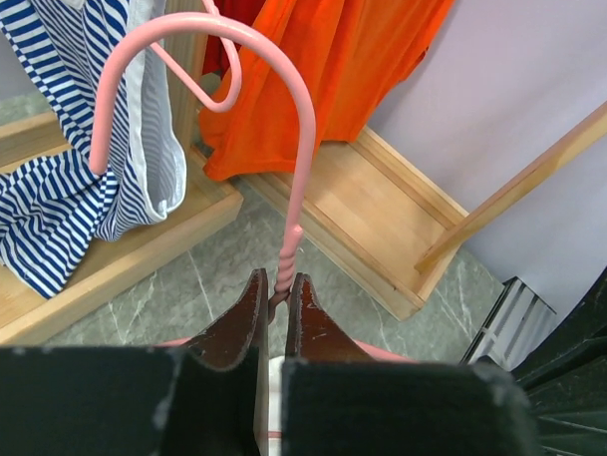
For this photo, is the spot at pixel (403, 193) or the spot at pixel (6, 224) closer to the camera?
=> the spot at pixel (6, 224)
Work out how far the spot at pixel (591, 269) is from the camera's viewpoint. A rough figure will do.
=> 620 millimetres
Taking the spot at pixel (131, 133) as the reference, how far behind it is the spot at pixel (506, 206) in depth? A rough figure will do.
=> 242 millimetres
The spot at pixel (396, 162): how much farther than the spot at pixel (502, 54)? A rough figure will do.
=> 139 millimetres
